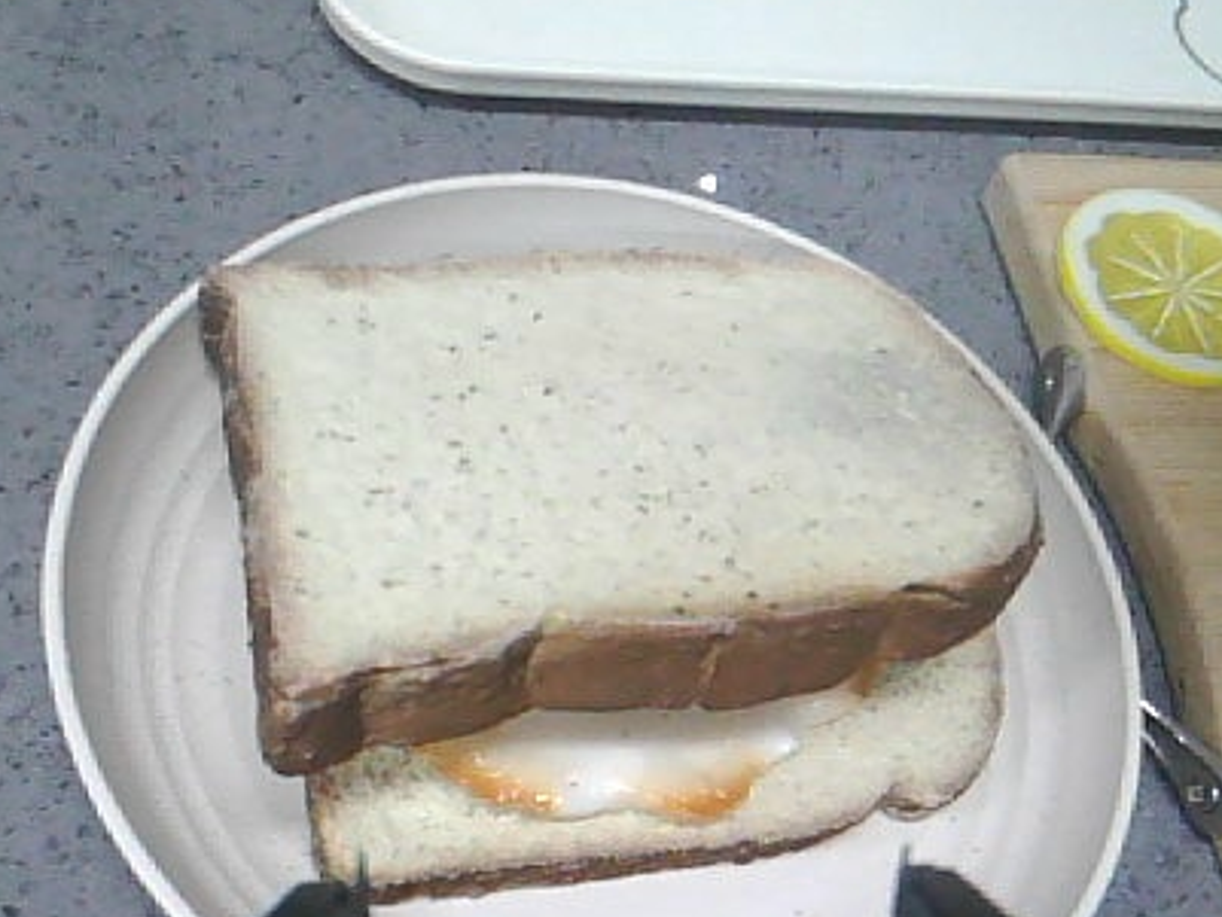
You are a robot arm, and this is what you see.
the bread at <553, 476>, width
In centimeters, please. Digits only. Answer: 14.0
